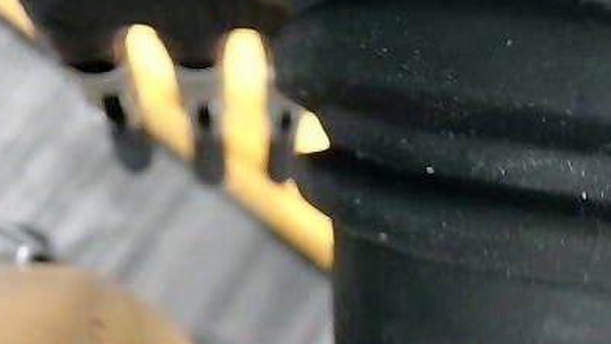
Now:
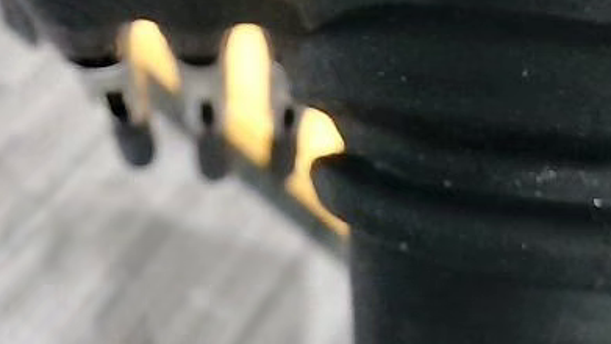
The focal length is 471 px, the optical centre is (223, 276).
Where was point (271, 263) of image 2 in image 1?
[117, 200]
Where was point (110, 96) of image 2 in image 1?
on the gripper
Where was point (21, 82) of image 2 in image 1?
out of view
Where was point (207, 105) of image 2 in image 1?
on the gripper
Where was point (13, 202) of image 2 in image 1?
out of view
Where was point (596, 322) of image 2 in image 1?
on the gripper
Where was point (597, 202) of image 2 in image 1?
on the gripper
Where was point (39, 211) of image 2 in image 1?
out of view
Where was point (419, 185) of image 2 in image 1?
on the gripper
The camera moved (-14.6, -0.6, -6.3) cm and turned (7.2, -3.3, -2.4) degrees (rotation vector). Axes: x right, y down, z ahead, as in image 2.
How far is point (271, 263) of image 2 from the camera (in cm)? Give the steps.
In image 1: (117, 200)
Lens distortion: small
With the camera's turn undone = (117, 200) rotated by (-7.2, 3.3, 2.4) degrees = (148, 257)
Disparity in x = 148 − 271 = -123 px
Pixels from centre = 148 − 223 = -75 px
Depth = (focal length × move right − pixels from centre × move ahead) / disparity = (471 × (-14.6) − (-75) × (-6.3)) / (-123) = (-6876.6 − 472.5) / (-123) = -7349.1 / (-123) = 59.7 cm
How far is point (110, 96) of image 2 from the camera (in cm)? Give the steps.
In image 1: it moves with the camera, so can't triangulate
Depth by eye ≈ 13.4 cm
